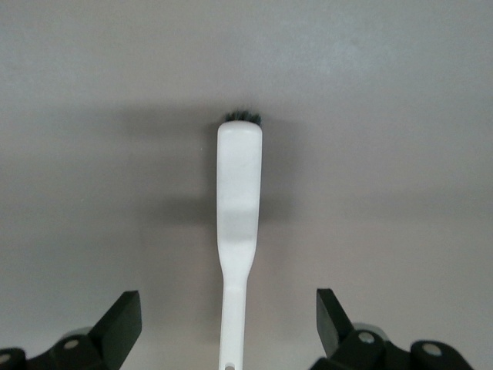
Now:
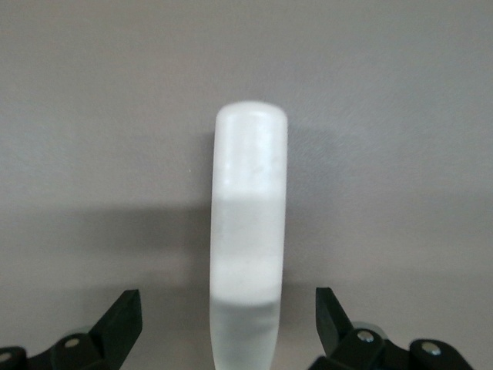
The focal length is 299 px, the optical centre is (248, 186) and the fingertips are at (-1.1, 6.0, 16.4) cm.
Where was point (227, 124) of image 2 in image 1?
[225, 139]
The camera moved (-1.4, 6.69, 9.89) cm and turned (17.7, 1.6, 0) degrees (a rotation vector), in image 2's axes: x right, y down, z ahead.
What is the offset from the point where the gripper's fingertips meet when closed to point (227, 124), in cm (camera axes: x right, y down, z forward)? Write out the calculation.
Match in image 1: (225, 139)
Lens distortion: small
Corrected for the turn = (225, 139) rotated by (-17.7, -1.6, 0) degrees = (217, 232)
Shift in y = 232 − 124 = 108 px
Pixels from centre = 232 − 186 = 46 px
Depth = (focal length × move down − pixels from centre × move ahead) / shift = (299 × 6.69 − 46 × 9.89) / 108 = (2000.31 − 454.94) / 108 = 1545.37 / 108 = 14.3 cm
Right of the camera = (x − centre x) × depth / focal length = (227 − 248) × 14.3 / 299 = -1.0 cm
Down from the camera = (y − centre y) × depth / focal length = (124 − 186) × 14.3 / 299 = -3.0 cm
From the fingertips = (right, down, depth) − fingertips = (-1.0, -3.0, 14.3) − (-1.1, 6.0, 16.4) = (0.1, -9.0, -2.1) cm
Would closing now pinch that exact spot? no
